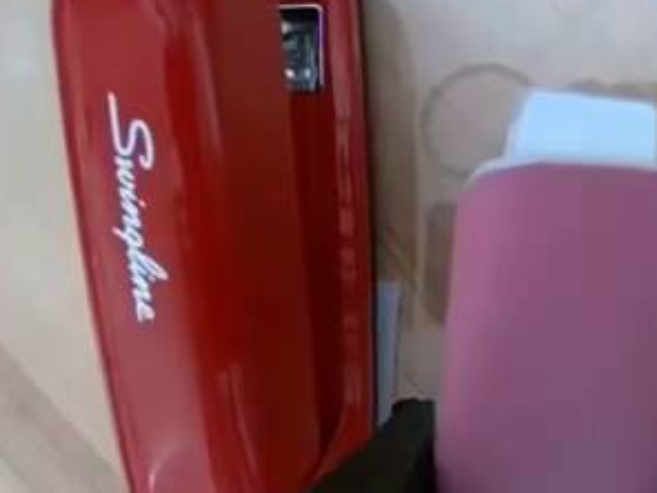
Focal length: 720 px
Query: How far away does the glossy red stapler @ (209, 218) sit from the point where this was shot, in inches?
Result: Around 5 in
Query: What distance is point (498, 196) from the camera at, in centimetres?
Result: Around 7 cm
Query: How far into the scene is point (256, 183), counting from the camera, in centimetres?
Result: Around 13 cm
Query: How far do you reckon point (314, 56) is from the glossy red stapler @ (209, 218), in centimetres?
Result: Around 5 cm
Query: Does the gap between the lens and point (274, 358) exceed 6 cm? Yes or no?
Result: Yes
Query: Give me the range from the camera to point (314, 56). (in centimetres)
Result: Around 16 cm
